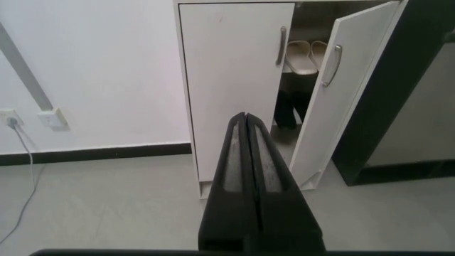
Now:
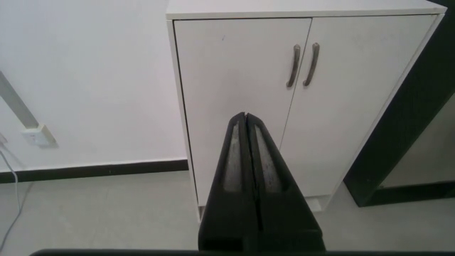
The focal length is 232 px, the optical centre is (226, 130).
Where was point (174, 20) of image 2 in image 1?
[179, 4]
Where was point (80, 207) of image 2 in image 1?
[90, 186]
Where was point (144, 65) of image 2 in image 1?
[151, 52]
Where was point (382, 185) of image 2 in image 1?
[367, 163]
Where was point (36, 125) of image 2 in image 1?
[51, 108]
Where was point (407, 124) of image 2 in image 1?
[386, 104]
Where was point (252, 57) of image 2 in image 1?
[245, 37]
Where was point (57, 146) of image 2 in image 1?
[69, 129]
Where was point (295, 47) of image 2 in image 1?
[281, 28]
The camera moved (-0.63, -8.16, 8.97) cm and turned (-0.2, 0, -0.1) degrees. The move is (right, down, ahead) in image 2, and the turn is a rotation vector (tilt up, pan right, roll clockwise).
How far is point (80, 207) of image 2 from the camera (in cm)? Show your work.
Match in image 1: (90, 186)
Lens distortion: small
Corrected for the turn = (90, 186) rotated by (0.2, 0, 0.1) degrees = (90, 185)
Shift in y = 185 - 207 = -22 px
Pixels from centre = 185 - 130 = 55 px
Depth = (focal length · move down - pixels from centre · move ahead) / shift = (232 · (-8.16) - 55 · 8.97) / (-22) = (-1893.12 - 493.35) / (-22) = -2386.47 / (-22) = 108.5 cm
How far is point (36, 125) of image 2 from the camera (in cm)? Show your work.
Match in image 1: (51, 108)
Lens distortion: small
Corrected for the turn = (51, 108) rotated by (0.2, 0, 0.1) degrees = (51, 107)
Shift in y = 107 - 125 = -18 px
Pixels from centre = 107 - 130 = -23 px
Depth = (focal length · move down - pixels from centre · move ahead) / shift = (232 · (-8.16) - (-23) · 8.97) / (-18) = (-1893.12 - (-206.31)) / (-18) = -1686.81 / (-18) = 93.7 cm
